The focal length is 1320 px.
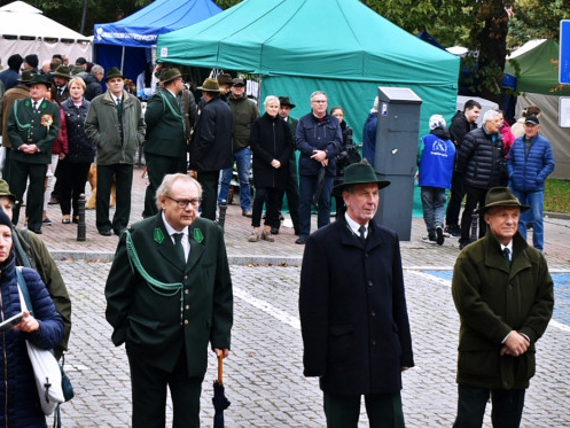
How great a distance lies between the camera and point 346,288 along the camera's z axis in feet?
23.4

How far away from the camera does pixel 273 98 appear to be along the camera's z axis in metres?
16.4

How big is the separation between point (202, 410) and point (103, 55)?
986 inches

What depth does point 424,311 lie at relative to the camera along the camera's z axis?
13.3m

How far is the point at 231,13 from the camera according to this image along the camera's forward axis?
2188cm

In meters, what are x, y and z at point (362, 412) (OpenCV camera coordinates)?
(0.56, 1.44, 9.64)

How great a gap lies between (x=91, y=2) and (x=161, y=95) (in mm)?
25483

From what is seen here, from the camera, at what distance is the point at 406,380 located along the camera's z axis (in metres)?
10.4

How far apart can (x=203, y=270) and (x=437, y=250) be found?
10629mm

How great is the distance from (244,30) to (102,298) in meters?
8.98

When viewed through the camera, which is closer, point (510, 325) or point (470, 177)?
point (510, 325)

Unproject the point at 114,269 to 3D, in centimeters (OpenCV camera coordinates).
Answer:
(-94, 30, 718)

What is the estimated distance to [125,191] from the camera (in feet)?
52.1

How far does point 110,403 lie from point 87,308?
10.2ft

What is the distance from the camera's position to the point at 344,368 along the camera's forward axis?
707 centimetres

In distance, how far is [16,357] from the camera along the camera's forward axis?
5.86 meters

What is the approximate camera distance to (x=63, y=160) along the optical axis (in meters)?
16.2

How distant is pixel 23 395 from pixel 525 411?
4.87 metres

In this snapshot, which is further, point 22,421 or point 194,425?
point 194,425

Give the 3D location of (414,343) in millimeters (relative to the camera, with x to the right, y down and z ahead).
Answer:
(1141, 1143, 11732)

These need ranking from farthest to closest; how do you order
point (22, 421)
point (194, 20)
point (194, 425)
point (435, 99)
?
point (194, 20) > point (435, 99) > point (194, 425) > point (22, 421)

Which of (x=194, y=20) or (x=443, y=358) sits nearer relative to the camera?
(x=443, y=358)

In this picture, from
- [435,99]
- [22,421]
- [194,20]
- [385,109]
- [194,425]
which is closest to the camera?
[22,421]
